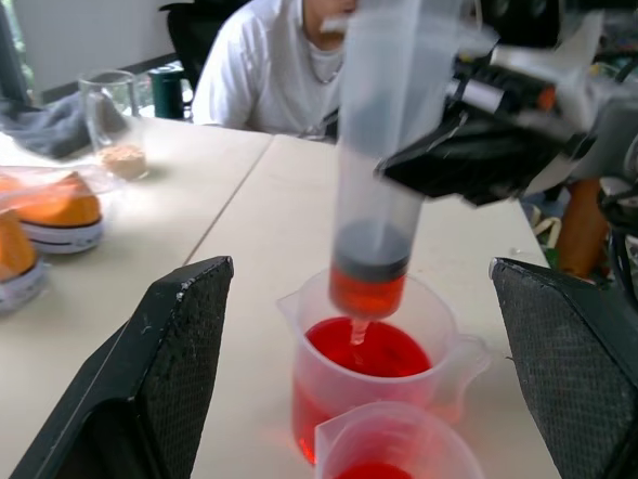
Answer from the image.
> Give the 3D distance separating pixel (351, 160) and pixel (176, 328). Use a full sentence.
The estimated distance from pixel (176, 328) to pixel (351, 160) is 12.1 centimeters.
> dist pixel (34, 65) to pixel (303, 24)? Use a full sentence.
The segment joining pixel (34, 65) and pixel (303, 24) has a length of 58.2 centimeters.
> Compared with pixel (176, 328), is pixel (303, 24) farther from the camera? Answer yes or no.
yes
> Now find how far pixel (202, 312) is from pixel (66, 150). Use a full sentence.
A straight line from pixel (66, 150) to pixel (202, 312) would be 60.0 centimeters long.
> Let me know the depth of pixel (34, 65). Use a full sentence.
Relative to the camera, pixel (34, 65) sits at a depth of 90.1 centimeters.
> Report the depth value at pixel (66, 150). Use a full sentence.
Pixel (66, 150) appears at a camera distance of 57.2 centimeters.
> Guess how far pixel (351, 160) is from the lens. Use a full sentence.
Seen from the camera, pixel (351, 160) lies at a depth of 17.4 centimeters.
